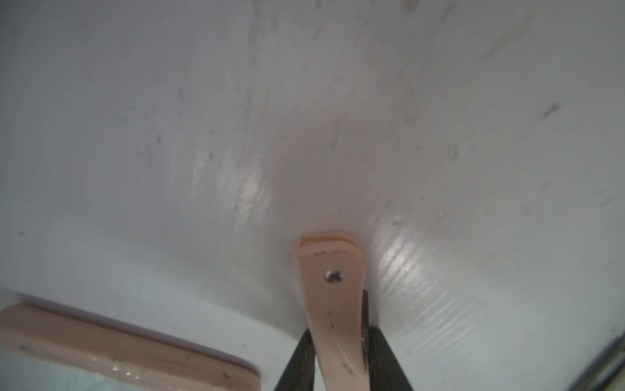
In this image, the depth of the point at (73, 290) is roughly 8 centimeters.
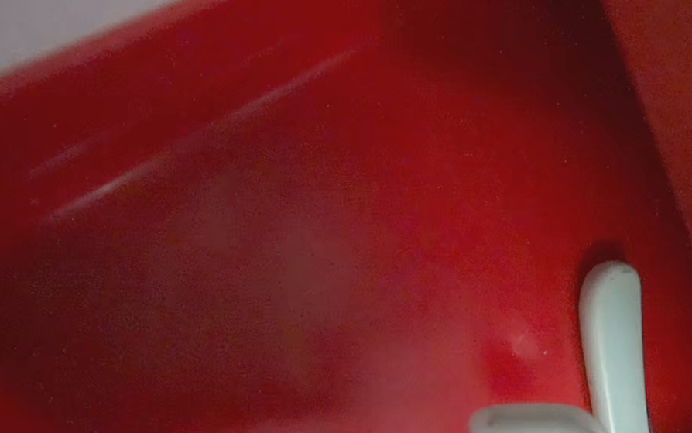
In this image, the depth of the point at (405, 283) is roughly 15 centimeters.
